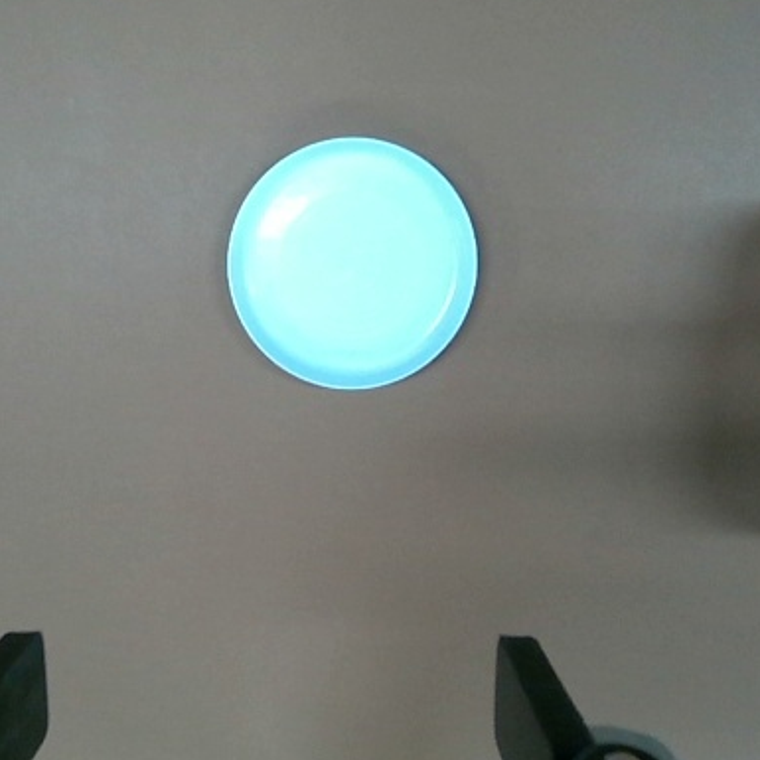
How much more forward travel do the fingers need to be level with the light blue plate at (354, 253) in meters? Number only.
0.420

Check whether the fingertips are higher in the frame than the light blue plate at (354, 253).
no

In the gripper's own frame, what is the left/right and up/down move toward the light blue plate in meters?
0.037 right and 0.127 up

